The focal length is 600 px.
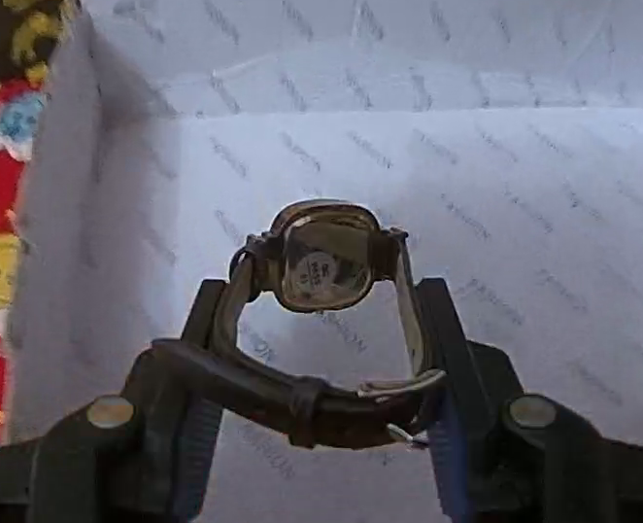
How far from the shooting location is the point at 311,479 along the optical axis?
15.4 centimetres

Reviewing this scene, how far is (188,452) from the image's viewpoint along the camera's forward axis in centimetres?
8.1

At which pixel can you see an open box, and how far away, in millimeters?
(523, 196), 218 millimeters

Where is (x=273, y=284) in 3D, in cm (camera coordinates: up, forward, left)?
(-0.5, 13.9, 1.1)

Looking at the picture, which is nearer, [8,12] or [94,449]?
[94,449]

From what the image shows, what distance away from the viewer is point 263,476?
153 mm

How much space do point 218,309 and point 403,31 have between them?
144mm

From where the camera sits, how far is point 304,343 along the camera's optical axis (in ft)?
0.58

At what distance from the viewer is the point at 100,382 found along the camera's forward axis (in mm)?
161

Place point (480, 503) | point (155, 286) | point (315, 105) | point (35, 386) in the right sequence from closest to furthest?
point (480, 503) → point (35, 386) → point (155, 286) → point (315, 105)

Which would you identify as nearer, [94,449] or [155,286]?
[94,449]

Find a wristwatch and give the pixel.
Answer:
(328, 313)

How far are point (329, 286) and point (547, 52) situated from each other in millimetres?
152

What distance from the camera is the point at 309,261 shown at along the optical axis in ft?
0.45

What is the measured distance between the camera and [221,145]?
8.48 inches

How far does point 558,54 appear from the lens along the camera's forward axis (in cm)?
22.5

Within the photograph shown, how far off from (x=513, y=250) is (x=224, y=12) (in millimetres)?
130

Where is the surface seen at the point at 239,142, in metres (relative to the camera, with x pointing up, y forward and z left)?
(0.044, 0.217, 0.031)
